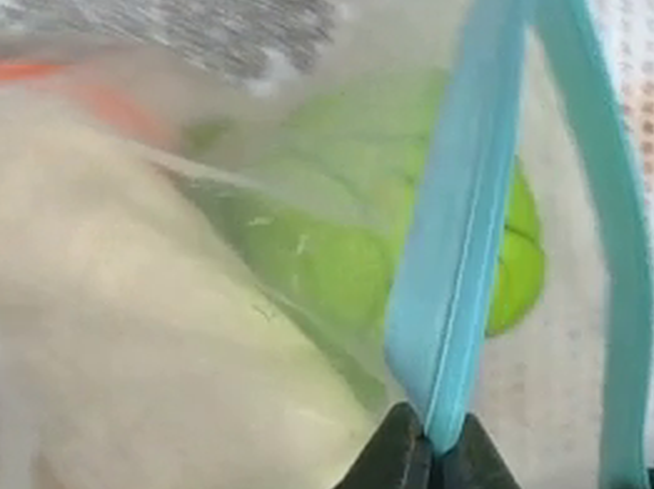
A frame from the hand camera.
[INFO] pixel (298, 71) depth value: 0.379 meters
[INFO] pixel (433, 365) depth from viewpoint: 0.127 meters
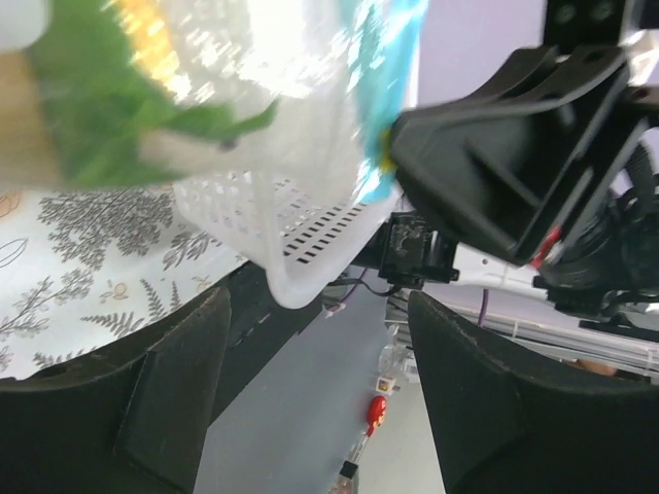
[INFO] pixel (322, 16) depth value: 0.098 meters
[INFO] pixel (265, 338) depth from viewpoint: 0.409 meters
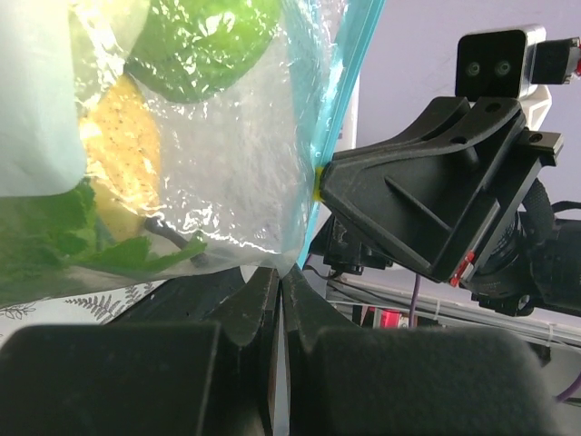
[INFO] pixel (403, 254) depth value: 0.167 meters
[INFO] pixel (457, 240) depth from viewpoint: 0.174 meters
